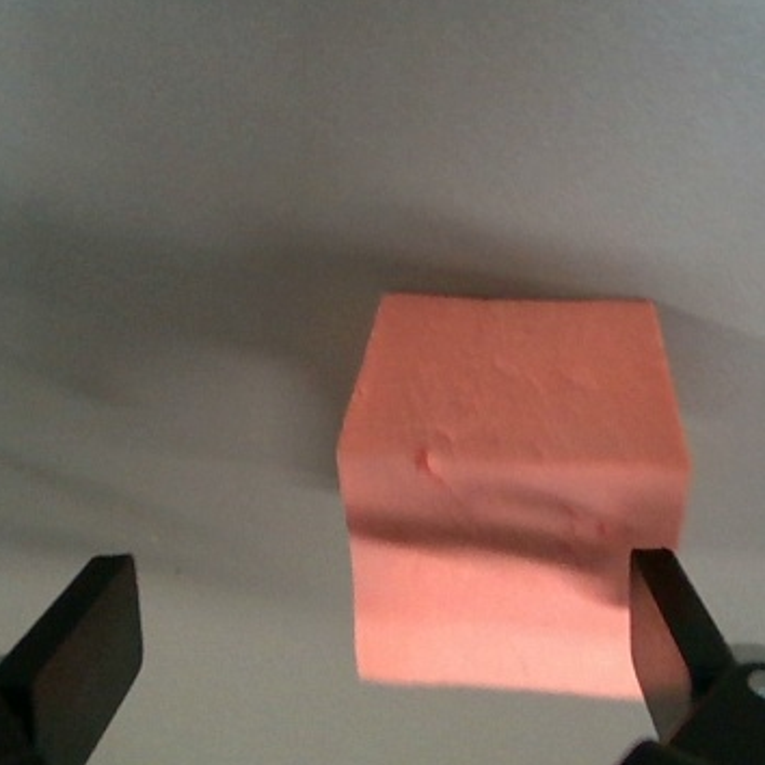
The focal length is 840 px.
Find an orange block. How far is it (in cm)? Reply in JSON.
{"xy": [511, 452], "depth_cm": 15.0}
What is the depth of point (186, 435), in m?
0.224
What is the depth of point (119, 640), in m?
0.140
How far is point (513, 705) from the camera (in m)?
0.262
